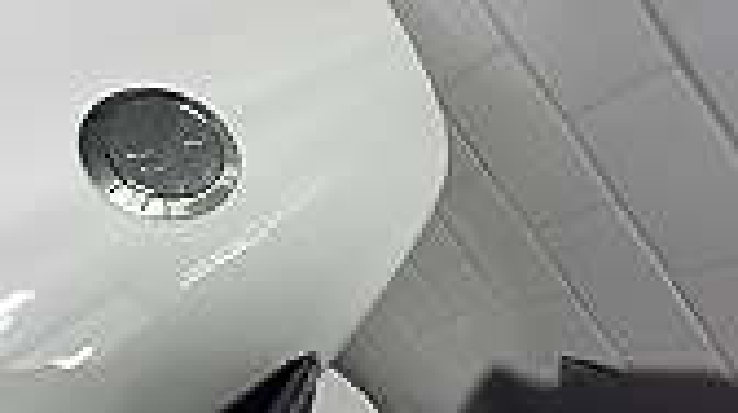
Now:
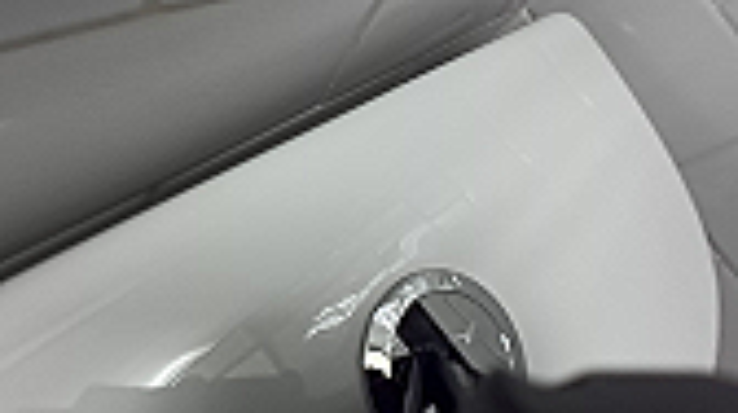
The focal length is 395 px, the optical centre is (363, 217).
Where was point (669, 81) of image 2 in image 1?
[432, 23]
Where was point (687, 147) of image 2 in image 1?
[448, 77]
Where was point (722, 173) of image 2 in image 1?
[470, 98]
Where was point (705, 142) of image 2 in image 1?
[458, 73]
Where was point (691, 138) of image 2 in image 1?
[450, 70]
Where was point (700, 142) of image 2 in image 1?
[455, 73]
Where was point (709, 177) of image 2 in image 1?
[464, 102]
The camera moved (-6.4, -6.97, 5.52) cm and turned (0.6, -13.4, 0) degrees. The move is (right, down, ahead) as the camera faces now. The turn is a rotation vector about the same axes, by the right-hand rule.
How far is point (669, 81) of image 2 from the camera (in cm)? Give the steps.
Same point in image 1: (432, 23)
Lens distortion: small
Corrected for the turn = (432, 23) rotated by (-0.6, 13.4, 0) degrees = (533, 14)
Parallax in x = 533 - 669 = -136 px
Pixels from centre = 533 - 363 = 170 px
Depth = (focal length × move right - pixels from centre × move ahead) / parallax = (395 × (-6.4) - 170 × 5.52) / (-136) = (-2528 - 938.4) / (-136) = -3466.4 / (-136) = 25.5 cm
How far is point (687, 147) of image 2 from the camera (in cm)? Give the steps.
Same point in image 1: (448, 77)
Lens distortion: small
Corrected for the turn = (448, 77) rotated by (-0.6, 13.4, 0) degrees = (551, 70)
Parallax in x = 551 - 687 = -136 px
Pixels from centre = 551 - 363 = 188 px
Depth = (focal length × move right - pixels from centre × move ahead) / parallax = (395 × (-6.4) - 188 × 5.52) / (-136) = (-2528 - 1037.76) / (-136) = -3565.76 / (-136) = 26.2 cm
